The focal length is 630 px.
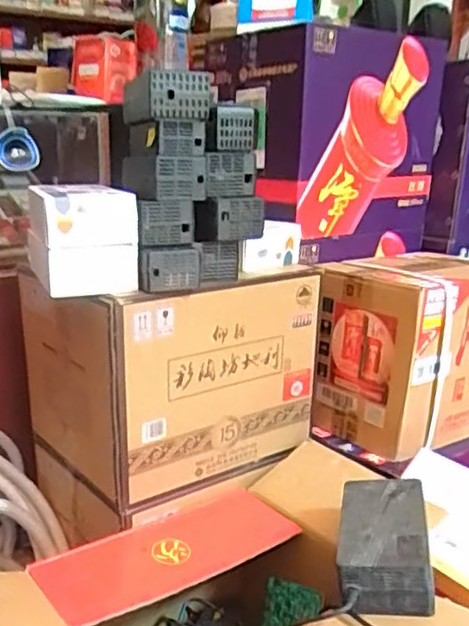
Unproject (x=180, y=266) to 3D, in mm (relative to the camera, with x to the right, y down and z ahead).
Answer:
(-72, -59, 835)

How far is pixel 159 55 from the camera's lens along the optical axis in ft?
4.032

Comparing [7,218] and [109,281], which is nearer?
[109,281]

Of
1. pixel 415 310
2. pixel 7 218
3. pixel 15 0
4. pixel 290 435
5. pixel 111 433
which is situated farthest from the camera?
pixel 15 0

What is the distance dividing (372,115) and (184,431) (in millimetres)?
623

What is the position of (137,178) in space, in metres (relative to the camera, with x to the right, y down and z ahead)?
(-0.140, -0.191, 0.914)

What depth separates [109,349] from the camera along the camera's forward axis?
82.9 centimetres

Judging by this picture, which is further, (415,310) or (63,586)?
(415,310)

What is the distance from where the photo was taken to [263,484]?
3.468 ft

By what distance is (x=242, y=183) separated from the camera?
0.898 m

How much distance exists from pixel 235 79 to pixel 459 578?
84.3 cm

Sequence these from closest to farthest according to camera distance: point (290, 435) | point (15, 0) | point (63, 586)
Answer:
point (63, 586), point (290, 435), point (15, 0)

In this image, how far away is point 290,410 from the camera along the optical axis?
1.061 m

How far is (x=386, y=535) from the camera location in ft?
2.467

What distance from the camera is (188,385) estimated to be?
36.19 inches

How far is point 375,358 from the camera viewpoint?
104.9 cm

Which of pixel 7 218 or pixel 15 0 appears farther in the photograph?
pixel 15 0

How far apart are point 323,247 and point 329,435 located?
331 millimetres

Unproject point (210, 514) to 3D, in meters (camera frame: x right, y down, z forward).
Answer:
(-0.036, 0.310, 0.951)

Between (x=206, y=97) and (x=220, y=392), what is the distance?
16.32 inches

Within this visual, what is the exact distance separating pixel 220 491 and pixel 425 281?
455mm

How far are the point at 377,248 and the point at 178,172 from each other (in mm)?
512

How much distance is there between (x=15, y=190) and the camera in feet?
4.172
